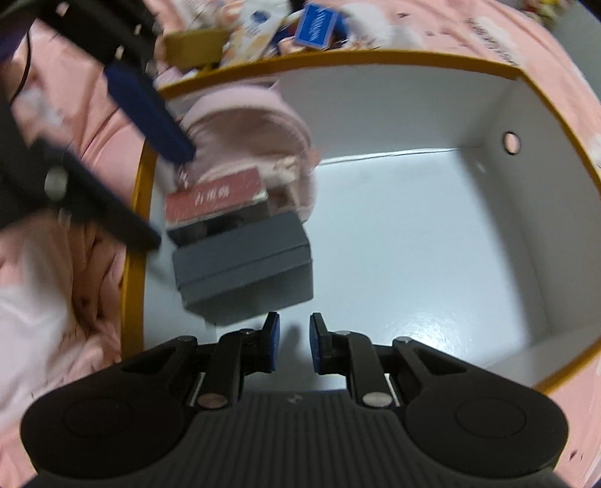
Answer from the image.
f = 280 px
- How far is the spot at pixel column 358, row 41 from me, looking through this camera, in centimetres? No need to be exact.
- 30 cm
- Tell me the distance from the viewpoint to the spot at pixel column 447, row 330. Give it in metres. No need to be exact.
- 0.19 m
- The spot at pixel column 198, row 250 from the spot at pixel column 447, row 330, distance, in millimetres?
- 187 mm
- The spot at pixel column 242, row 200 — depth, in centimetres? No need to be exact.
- 14 cm
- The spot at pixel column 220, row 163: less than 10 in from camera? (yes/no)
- Yes
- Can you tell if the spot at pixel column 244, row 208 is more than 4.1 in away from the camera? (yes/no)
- Yes
